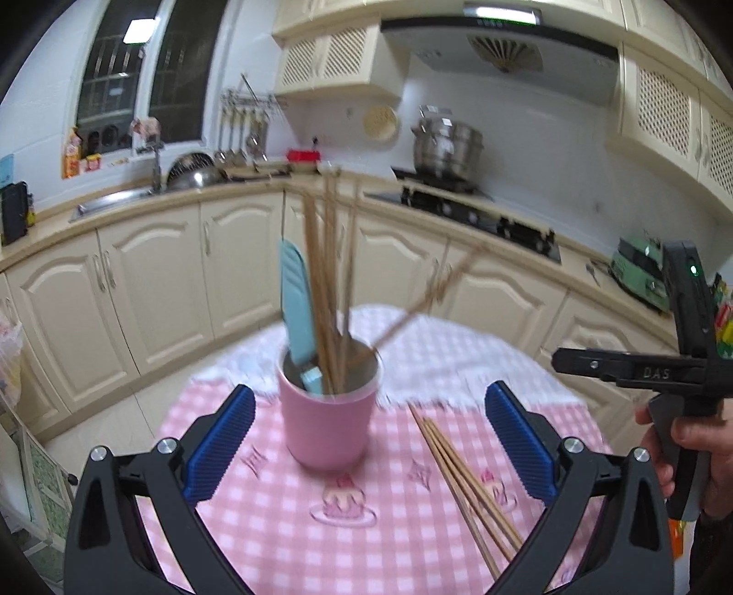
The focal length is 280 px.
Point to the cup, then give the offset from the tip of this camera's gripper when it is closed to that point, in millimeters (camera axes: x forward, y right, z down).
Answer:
(327,421), offset (57, -30, 47)

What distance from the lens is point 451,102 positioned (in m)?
1.121

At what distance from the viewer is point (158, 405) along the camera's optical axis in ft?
2.965

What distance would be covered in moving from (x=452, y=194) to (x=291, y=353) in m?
0.906

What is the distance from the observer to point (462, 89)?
1056mm

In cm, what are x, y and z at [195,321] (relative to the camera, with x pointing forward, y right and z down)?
(109.3, -78.1, 6.9)

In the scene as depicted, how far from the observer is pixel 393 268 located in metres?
1.012

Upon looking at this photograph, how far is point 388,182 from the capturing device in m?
1.485

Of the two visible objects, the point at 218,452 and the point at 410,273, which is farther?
the point at 410,273

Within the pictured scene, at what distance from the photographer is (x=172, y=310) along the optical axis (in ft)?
3.175

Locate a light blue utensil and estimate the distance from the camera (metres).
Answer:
(297, 306), 0.216 metres

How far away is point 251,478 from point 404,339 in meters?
0.292

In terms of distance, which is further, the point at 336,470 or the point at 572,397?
the point at 572,397

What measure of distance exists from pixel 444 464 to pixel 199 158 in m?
1.495

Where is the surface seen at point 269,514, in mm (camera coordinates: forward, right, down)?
(180, -85, 176)

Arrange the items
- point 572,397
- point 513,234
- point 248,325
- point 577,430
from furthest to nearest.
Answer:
point 248,325
point 513,234
point 572,397
point 577,430

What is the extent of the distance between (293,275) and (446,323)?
0.331m

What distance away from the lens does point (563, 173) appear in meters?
0.955

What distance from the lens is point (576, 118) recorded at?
31.30 inches
